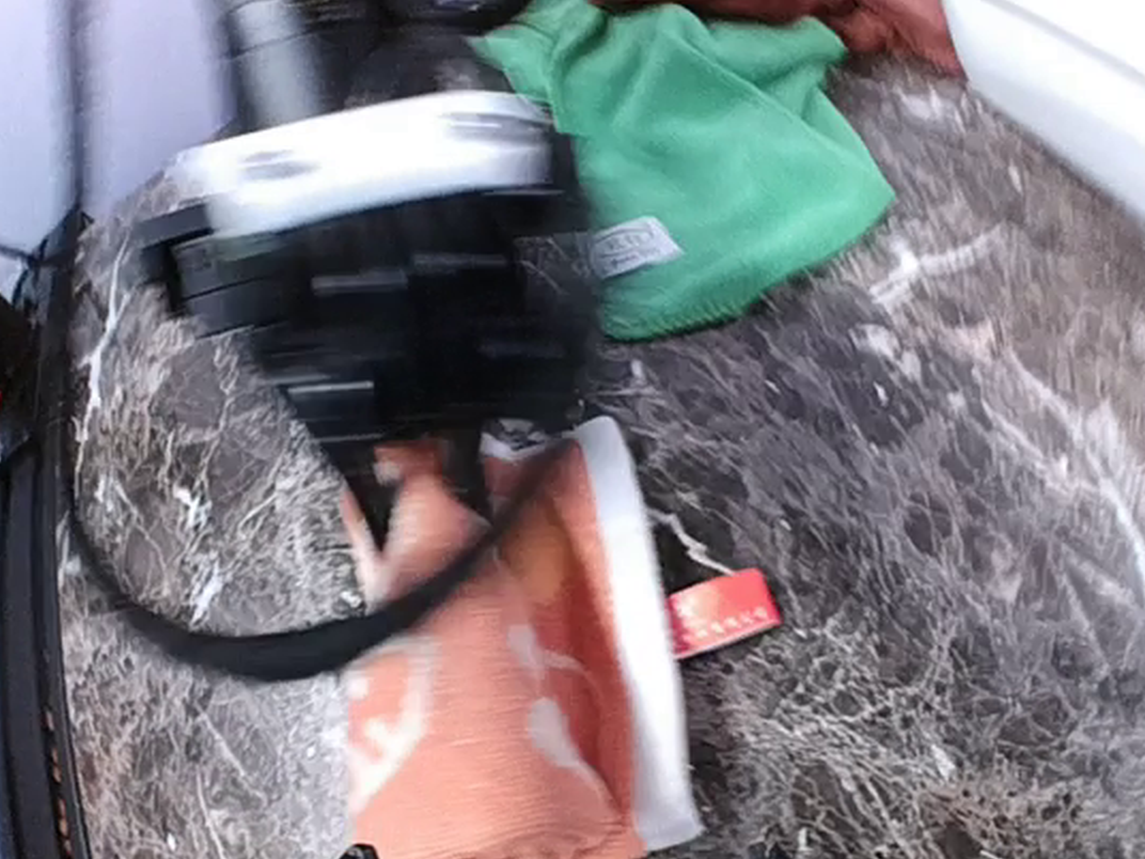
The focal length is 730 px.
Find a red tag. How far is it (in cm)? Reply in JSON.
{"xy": [714, 614], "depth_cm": 18.5}
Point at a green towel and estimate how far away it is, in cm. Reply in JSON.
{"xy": [714, 146], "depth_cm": 27.4}
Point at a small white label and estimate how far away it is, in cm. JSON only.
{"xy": [629, 246], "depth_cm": 26.9}
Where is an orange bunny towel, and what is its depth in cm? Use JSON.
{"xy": [520, 744], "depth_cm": 13.9}
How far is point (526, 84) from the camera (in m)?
0.336
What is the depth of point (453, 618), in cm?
15.7
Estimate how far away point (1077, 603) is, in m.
0.166
